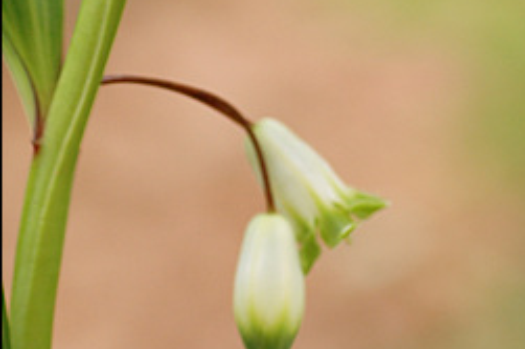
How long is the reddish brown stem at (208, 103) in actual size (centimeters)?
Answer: close to 2.6 centimeters
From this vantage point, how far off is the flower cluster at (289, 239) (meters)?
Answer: 0.223 meters.
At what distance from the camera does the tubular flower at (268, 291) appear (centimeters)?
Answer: 21.5 centimeters.
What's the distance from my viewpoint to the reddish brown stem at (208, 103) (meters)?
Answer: About 0.223 meters from the camera.
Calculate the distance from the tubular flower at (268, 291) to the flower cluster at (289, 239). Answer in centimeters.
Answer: Straight line: 0.9 centimeters.
